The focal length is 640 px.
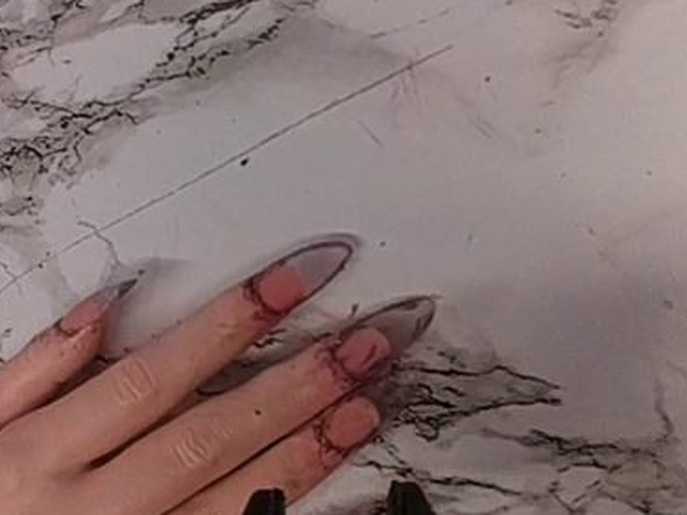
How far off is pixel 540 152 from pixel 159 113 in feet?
0.353

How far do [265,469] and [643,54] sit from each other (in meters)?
0.130

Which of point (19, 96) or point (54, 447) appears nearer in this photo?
point (54, 447)

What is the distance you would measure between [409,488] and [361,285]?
0.222 feet

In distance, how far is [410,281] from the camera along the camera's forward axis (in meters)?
0.147

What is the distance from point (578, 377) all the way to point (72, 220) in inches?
5.88

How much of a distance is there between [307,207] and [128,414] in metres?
0.067

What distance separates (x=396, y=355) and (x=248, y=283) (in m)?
0.038

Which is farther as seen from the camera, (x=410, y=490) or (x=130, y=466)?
(x=130, y=466)

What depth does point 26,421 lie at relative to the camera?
0.146 metres

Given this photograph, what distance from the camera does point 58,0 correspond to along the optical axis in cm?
20.3

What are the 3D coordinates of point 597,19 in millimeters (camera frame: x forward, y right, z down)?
(138, 62, -56)

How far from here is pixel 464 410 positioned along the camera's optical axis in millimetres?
140

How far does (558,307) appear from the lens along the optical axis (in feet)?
0.443

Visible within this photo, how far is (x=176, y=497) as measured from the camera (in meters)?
0.136

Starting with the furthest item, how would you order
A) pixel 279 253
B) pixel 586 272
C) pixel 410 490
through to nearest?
pixel 279 253 → pixel 586 272 → pixel 410 490

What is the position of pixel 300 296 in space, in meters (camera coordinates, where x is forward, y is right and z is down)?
(0.146, -0.010, 0.009)

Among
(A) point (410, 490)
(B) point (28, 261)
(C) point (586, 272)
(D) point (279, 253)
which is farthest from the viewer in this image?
(B) point (28, 261)

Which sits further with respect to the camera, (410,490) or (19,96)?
(19,96)

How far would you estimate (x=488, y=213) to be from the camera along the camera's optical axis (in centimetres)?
14.3

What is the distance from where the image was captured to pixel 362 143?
15.5cm

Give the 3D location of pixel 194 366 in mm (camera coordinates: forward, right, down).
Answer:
(143, -34, 25)

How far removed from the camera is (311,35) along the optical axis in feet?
0.538
